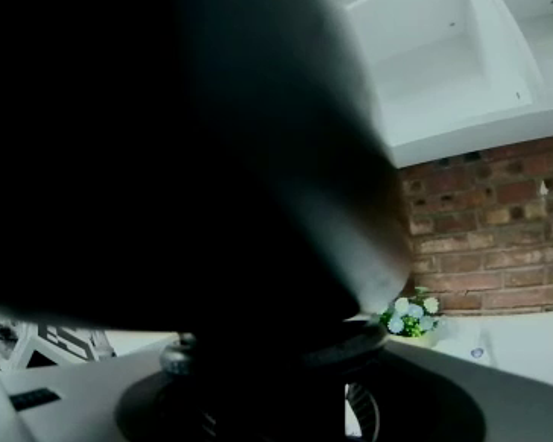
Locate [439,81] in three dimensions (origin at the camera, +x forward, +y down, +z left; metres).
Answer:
(0.453, -0.369, -0.413)

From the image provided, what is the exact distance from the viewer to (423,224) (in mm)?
586

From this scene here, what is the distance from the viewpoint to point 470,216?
19.53 inches

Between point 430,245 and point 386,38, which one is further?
point 430,245

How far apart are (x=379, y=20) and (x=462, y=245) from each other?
0.62 meters

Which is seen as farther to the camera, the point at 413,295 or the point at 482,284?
the point at 413,295

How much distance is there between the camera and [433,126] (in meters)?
0.30

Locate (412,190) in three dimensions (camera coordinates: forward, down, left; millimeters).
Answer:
(599, -91, -396)

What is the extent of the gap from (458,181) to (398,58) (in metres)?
0.39

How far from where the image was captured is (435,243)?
56.6 centimetres

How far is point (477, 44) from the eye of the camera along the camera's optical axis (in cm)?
33.6

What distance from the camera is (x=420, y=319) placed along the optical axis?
45.3cm

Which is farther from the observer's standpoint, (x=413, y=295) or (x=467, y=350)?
(x=413, y=295)

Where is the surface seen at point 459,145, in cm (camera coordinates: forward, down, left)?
(36.8, -15.8, -36.7)

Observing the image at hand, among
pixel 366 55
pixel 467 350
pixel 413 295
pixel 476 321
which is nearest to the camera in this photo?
pixel 467 350

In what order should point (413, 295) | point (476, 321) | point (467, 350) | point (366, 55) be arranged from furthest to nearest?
1. point (413, 295)
2. point (366, 55)
3. point (476, 321)
4. point (467, 350)

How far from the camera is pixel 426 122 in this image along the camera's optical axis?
495 millimetres

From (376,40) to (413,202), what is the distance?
46.0 cm

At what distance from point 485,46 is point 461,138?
25.7 cm

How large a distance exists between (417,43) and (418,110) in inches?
7.57

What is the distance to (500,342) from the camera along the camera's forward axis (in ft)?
1.19

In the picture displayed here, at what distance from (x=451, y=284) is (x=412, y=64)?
0.64 metres

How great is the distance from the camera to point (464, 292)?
0.52 m
